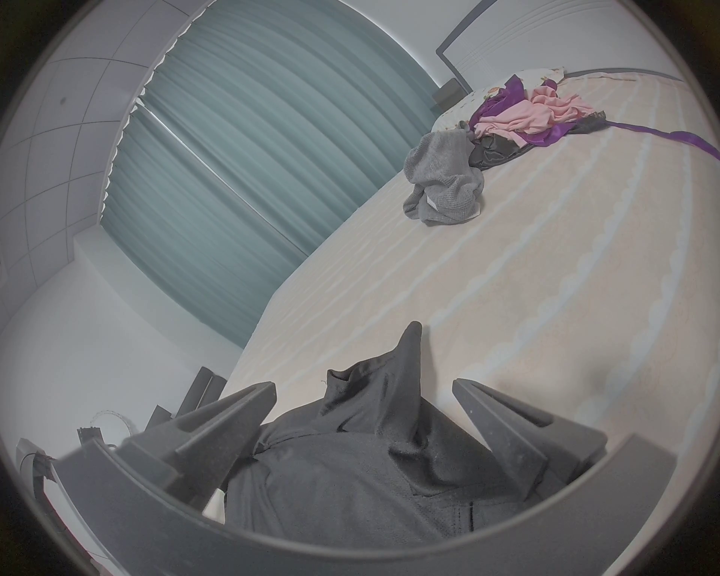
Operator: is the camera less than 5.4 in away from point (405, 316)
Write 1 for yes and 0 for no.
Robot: 0
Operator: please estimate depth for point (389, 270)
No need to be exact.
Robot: 35 cm, roughly.
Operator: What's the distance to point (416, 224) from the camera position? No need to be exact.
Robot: 39 cm or so.
